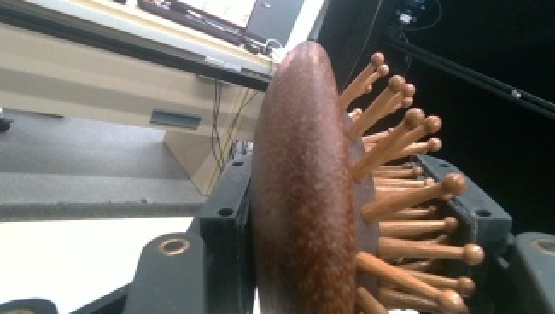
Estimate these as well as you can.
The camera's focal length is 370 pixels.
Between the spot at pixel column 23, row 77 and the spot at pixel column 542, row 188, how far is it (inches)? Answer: About 65.1 inches apart.
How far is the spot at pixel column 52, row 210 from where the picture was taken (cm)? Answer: 137.4 centimetres.
